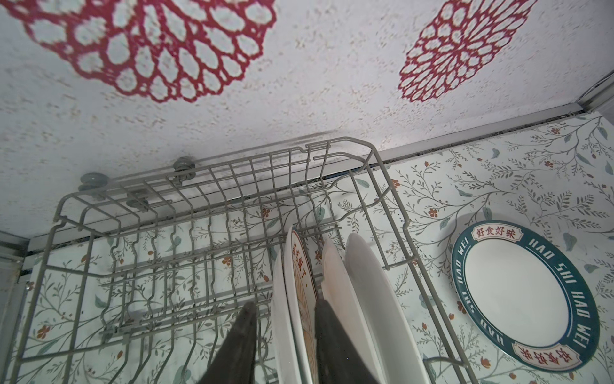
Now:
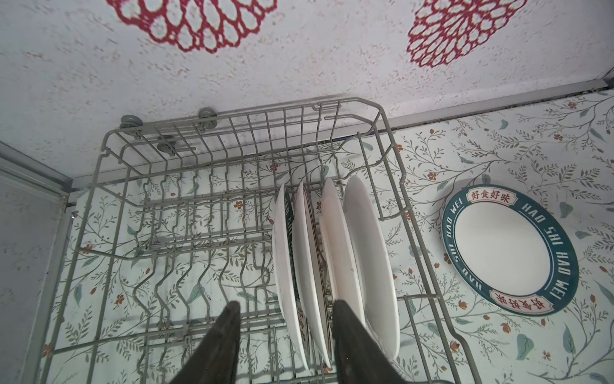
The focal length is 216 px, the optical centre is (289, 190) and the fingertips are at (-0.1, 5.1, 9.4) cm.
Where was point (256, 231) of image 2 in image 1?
[249, 293]
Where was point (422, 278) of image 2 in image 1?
[440, 336]
